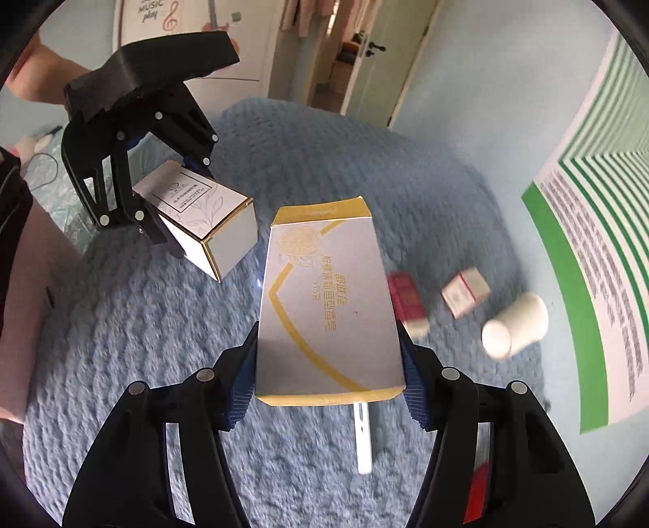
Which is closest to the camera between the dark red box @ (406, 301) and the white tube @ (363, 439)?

white tube

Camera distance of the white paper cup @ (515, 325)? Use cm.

22.9

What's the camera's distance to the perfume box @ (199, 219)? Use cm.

14.2

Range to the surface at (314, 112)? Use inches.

20.7

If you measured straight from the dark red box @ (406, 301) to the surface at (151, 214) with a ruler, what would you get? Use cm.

23.8

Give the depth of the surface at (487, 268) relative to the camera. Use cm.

34.6

